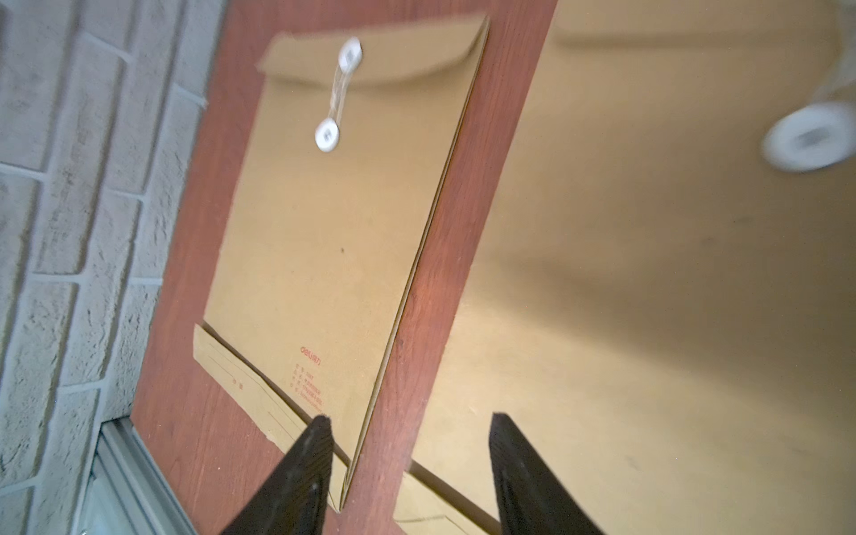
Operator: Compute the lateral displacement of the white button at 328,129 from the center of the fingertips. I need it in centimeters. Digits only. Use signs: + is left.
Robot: 7.5
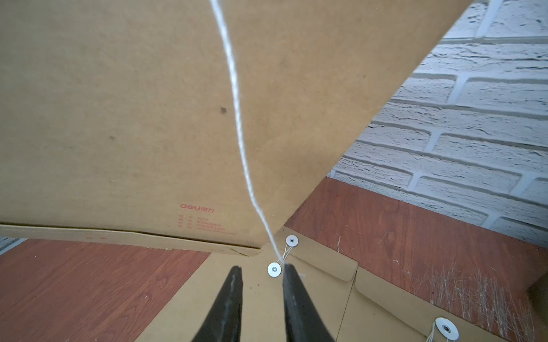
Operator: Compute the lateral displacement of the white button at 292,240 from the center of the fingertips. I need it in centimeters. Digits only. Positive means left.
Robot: -5.2
